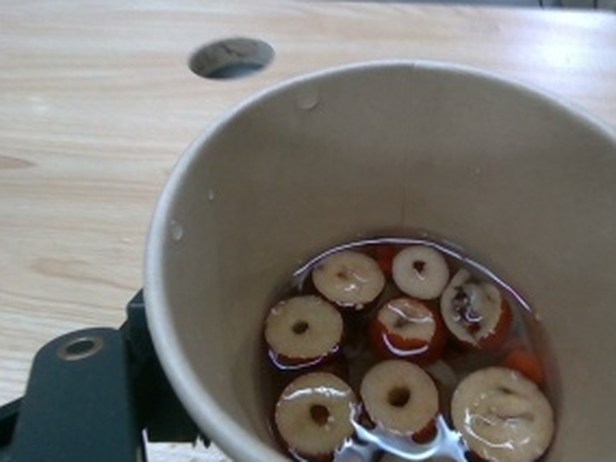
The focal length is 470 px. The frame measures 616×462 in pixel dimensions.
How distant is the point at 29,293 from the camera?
17.7 centimetres

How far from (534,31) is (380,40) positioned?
0.318 feet

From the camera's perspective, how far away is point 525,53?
0.261 m

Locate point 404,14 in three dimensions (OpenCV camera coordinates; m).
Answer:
(0.064, -0.143, 0.302)

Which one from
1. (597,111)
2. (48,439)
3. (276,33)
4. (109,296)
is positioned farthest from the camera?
(276,33)

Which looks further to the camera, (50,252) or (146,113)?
(146,113)

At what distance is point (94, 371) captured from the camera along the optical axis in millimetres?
65

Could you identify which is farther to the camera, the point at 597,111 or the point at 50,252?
the point at 597,111

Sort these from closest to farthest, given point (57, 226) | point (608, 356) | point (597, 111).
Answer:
point (608, 356)
point (57, 226)
point (597, 111)

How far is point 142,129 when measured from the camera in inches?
9.37

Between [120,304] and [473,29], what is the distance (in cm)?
25.4

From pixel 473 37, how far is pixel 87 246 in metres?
0.239

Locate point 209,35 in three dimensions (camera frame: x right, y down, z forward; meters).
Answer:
(-0.061, -0.123, 0.299)

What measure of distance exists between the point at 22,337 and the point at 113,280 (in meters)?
0.032

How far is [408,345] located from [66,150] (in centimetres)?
19.9

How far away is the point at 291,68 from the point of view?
10.50 inches

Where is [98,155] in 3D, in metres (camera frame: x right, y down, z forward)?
(-0.096, -0.035, 0.227)

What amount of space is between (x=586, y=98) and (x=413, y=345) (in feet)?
0.662

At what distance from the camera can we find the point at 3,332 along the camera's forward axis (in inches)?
6.58

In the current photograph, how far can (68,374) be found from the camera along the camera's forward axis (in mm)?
65

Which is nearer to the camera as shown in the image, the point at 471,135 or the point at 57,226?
the point at 471,135

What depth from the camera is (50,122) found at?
24.7 centimetres

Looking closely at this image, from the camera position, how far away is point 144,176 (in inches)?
8.43
